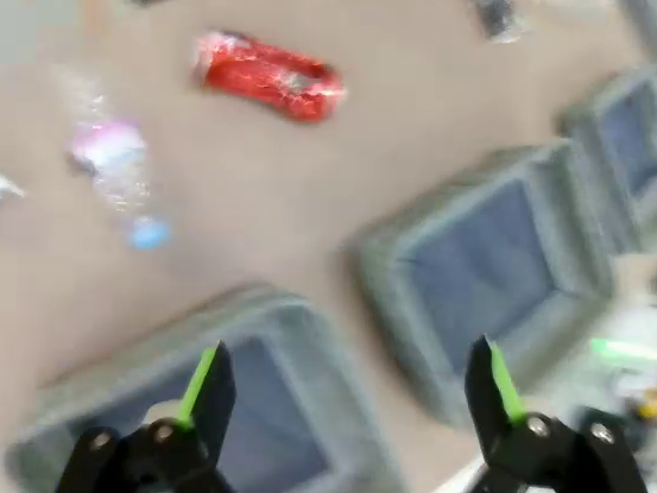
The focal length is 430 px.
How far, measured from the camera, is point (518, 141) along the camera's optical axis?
19.41 inches

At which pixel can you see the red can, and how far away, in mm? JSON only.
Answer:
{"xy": [267, 73], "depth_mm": 346}

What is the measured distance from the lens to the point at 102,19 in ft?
1.073

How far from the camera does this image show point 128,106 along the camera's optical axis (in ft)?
1.115

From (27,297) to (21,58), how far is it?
0.722ft

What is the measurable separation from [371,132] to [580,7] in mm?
519

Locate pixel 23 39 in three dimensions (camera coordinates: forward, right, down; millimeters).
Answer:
(299, -288, -194)

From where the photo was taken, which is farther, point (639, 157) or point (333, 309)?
point (639, 157)

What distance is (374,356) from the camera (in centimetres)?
41.6

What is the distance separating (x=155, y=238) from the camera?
33.3 centimetres

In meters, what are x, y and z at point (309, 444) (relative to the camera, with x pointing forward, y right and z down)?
(0.385, -0.018, 0.191)

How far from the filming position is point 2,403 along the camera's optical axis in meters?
0.296

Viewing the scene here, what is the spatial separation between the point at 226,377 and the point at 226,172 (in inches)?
10.55

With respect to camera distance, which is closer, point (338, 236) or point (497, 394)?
point (497, 394)

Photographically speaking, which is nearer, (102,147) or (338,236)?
(102,147)

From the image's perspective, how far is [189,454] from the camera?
0.290 feet

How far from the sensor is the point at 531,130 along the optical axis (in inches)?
19.75

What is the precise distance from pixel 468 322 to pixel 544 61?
1.271 feet
